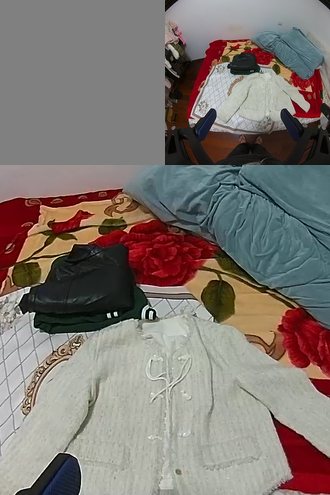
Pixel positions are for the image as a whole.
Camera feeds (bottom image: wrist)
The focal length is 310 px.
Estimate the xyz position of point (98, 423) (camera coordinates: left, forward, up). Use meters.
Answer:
(0.171, 0.739, -0.227)

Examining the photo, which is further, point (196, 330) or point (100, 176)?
point (100, 176)

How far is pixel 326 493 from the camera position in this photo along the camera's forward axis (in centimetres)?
58.8

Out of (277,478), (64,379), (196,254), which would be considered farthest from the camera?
(196,254)

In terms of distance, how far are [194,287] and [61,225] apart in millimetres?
720

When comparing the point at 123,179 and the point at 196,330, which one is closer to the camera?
the point at 196,330

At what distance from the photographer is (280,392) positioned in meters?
0.752

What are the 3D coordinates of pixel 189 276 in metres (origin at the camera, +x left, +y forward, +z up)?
(-0.082, 1.068, 0.187)

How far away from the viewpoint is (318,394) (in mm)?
752

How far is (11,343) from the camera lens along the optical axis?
0.903 metres

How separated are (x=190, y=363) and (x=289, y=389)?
27.4cm

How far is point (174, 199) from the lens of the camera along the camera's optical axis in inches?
42.85

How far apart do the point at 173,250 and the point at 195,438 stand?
710 millimetres

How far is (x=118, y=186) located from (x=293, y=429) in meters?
1.389

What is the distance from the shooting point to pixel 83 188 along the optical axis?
1466 mm

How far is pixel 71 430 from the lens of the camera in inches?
27.60

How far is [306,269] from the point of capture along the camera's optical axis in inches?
36.64
